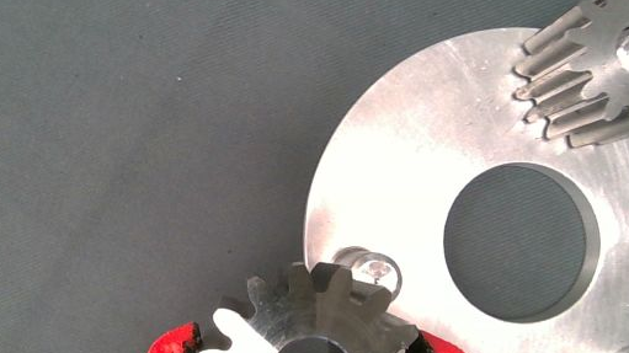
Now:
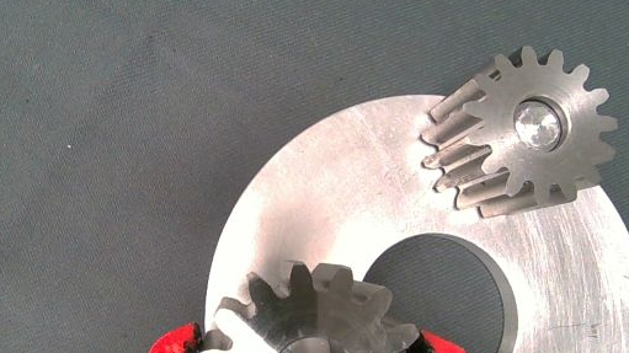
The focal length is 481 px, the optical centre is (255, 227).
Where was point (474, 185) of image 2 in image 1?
[566, 114]
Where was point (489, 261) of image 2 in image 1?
[575, 191]
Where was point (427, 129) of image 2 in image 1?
[521, 61]
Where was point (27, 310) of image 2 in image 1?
[145, 226]
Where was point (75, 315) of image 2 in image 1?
[187, 232]
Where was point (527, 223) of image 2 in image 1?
[616, 153]
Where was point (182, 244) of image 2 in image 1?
[282, 169]
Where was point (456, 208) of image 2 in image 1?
[545, 138]
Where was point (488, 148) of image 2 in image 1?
[588, 74]
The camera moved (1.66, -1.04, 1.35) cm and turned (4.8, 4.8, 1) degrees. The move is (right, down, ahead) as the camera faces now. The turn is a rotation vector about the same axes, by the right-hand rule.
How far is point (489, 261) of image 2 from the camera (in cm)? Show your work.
Match in image 1: (575, 191)
Lens distortion: small
With the camera's turn undone = (575, 191) rotated by (-4.8, -4.8, -1) degrees = (519, 227)
Parallax in y = 227 - 261 = -34 px
Pixels from centre = 227 - 227 = 0 px
Depth = (focal length · move down - pixels from centre · move ahead) / parallax = (481 · (-1.04) - 0 · 1.35) / (-34) = (-500.24 - 0) / (-34) = -500.24 / (-34) = 14.7 cm
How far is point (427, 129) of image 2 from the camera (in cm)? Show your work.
Match in image 1: (521, 61)
Lens distortion: small
With the camera's turn undone = (521, 61) rotated by (-4.8, -4.8, -1) degrees = (463, 107)
Parallax in x = 463 - 427 = 36 px
Pixels from centre = 463 - 255 = 208 px
Depth = (focal length · move right - pixels from centre · move ahead) / parallax = (481 · 1.66 - 208 · 1.35) / 36 = (798.46 - 280.8) / 36 = 517.66 / 36 = 14.4 cm
